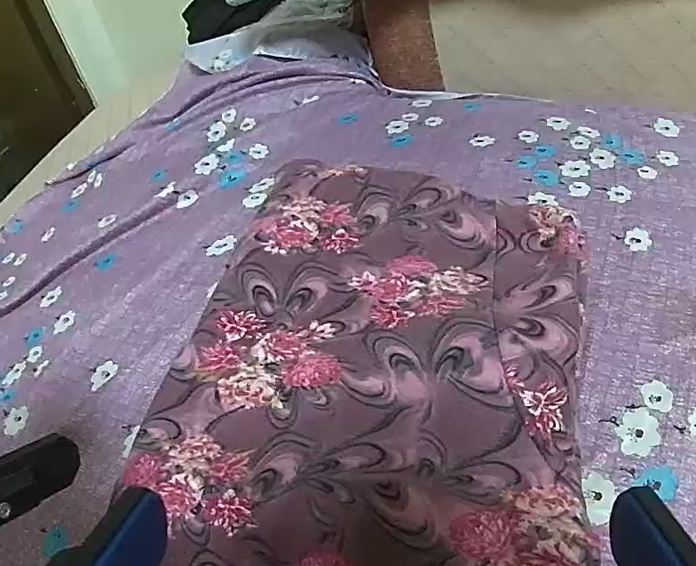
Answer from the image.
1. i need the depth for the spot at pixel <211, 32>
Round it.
77 cm.
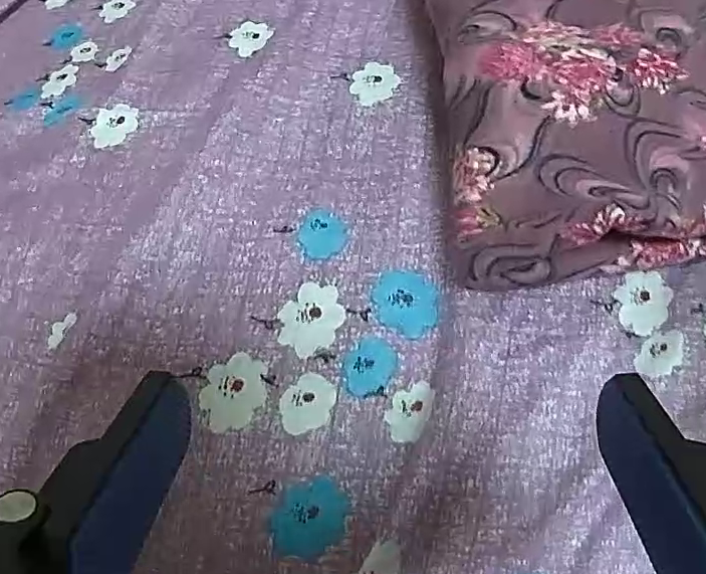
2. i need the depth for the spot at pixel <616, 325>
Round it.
21 cm.
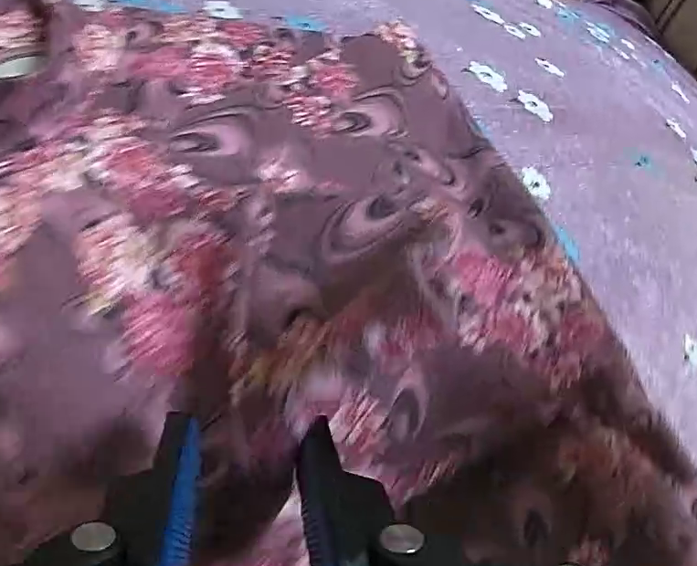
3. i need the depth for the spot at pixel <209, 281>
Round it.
17 cm.
